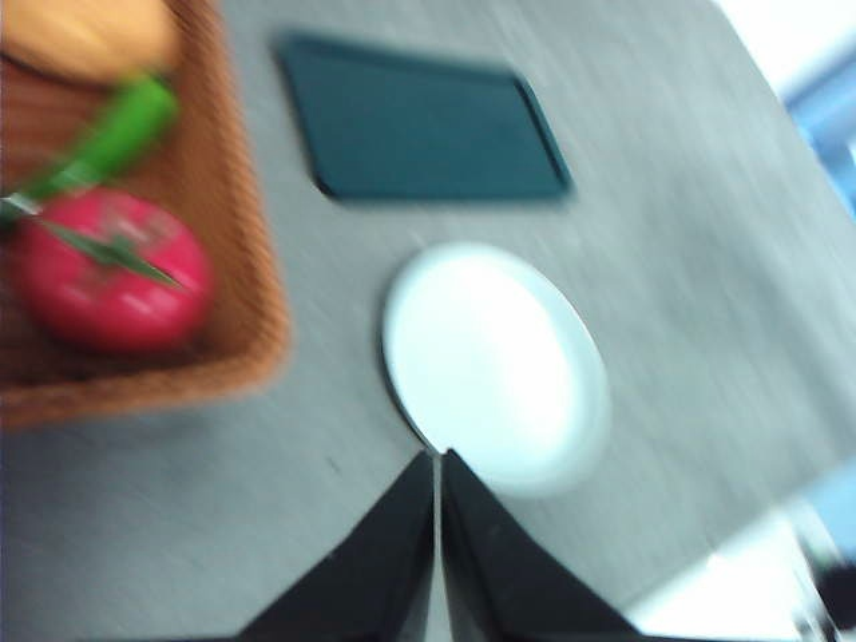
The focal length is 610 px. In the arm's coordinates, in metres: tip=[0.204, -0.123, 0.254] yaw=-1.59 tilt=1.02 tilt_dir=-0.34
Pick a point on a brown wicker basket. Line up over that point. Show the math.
Brown wicker basket: at (197, 174)
Spot straight below the gripper: (223, 621)
Gap right in the image: about -0.067 m
Gap up in the image: about 0.228 m
Image right, in the arm's axes = (cos(yaw), sin(yaw)) = (cos(-1.59), sin(-1.59)) = (-0.019, -1.000)
Image up, in the arm's axes = (-sin(yaw), cos(yaw)) = (1.000, -0.019)
Move = gap right * image right + gap up * image up = -0.067 * (-0.019, -1.000) + 0.228 * (1.000, -0.019) = (0.229, 0.063) m
Goal = tip + move = (0.204, -0.123) + (0.229, 0.063) = (0.433, -0.060) m
Distance to move = sqrt(0.229^2 + 0.063^2) = 0.238 m
Lined up before the move (within 0.02 m)? 0.238 >= 0.02, so no
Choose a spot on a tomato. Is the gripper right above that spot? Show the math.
Tomato: at (102, 306)
Spot straight below the gripper: (223, 621)
Gap right in the image: about -0.087 m
Gap up in the image: about 0.110 m
Image right, in the arm's axes = (cos(yaw), sin(yaw)) = (cos(-1.59), sin(-1.59)) = (-0.019, -1.000)
Image up, in the arm's axes = (-sin(yaw), cos(yaw)) = (1.000, -0.019)
Move = gap right * image right + gap up * image up = -0.087 * (-0.019, -1.000) + 0.110 * (1.000, -0.019) = (0.112, 0.085) m
Goal = tip + move = (0.204, -0.123) + (0.112, 0.085) = (0.316, -0.038) m
Distance to move = sqrt(0.112^2 + 0.085^2) = 0.141 m
Lined up (within 0.02 m)? 0.141 >= 0.02, so no
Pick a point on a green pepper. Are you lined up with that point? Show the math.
Green pepper: at (141, 110)
Spot straight below the gripper: (223, 621)
Gap right in the image: about -0.105 m
Gap up in the image: about 0.252 m
Image right, in the arm's axes = (cos(yaw), sin(yaw)) = (cos(-1.59), sin(-1.59)) = (-0.019, -1.000)
Image up, in the arm's axes = (-sin(yaw), cos(yaw)) = (1.000, -0.019)
Move = gap right * image right + gap up * image up = -0.105 * (-0.019, -1.000) + 0.252 * (1.000, -0.019) = (0.254, 0.100) m
Goal = tip + move = (0.204, -0.123) + (0.254, 0.100) = (0.458, -0.023) m
Distance to move = sqrt(0.254^2 + 0.100^2) = 0.273 m
Lined up (within 0.02 m)? 0.273 >= 0.02, so no
